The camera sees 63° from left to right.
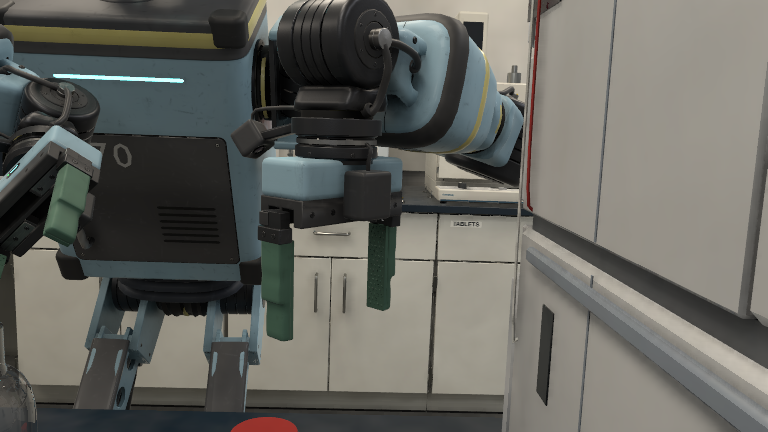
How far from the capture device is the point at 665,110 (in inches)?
9.01

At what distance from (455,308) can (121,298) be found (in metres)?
1.32

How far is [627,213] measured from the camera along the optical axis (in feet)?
0.85

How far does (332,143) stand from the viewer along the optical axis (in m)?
0.45

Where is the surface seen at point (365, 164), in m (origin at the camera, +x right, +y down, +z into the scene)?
(-0.014, -0.039, 0.470)

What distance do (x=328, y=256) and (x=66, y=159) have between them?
171.0 centimetres

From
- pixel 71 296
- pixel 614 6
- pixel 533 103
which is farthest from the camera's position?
pixel 71 296

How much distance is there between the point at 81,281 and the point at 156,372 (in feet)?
1.36

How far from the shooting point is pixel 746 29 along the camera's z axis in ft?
0.60

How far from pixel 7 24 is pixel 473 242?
5.440 feet

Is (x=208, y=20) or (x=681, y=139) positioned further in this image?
(x=208, y=20)

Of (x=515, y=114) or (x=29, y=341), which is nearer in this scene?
(x=515, y=114)

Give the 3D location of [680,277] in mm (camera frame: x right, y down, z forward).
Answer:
(102, 21, 214)

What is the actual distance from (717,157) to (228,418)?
465mm

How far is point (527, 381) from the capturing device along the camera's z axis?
1.316 ft

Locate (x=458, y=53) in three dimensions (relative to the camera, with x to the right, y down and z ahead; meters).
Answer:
(0.060, -0.131, 0.501)

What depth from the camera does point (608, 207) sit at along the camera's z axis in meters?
0.28

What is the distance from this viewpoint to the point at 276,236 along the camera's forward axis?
0.44 meters

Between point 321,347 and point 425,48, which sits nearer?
point 425,48

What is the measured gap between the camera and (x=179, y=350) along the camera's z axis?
2227 millimetres

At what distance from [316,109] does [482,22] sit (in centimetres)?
210.3

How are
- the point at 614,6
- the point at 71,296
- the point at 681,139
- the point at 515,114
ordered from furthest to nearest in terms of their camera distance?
the point at 71,296 > the point at 515,114 > the point at 614,6 > the point at 681,139

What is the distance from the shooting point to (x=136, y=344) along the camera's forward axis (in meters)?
1.10
